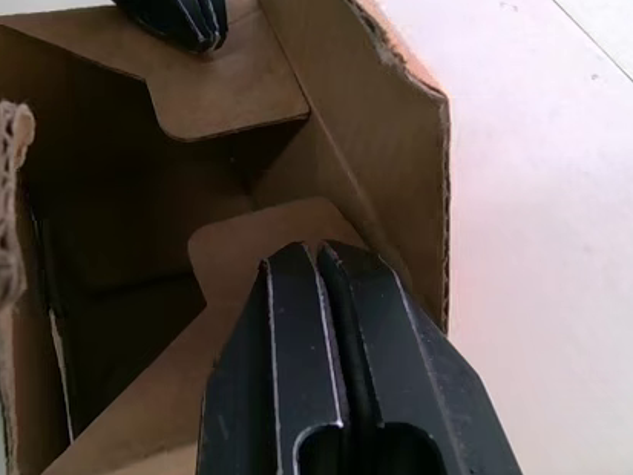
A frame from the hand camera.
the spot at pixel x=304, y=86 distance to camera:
13 cm
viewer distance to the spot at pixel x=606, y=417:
16 cm
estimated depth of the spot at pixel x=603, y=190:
21 cm
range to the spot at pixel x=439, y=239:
9 cm
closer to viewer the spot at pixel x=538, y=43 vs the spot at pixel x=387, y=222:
the spot at pixel x=387, y=222
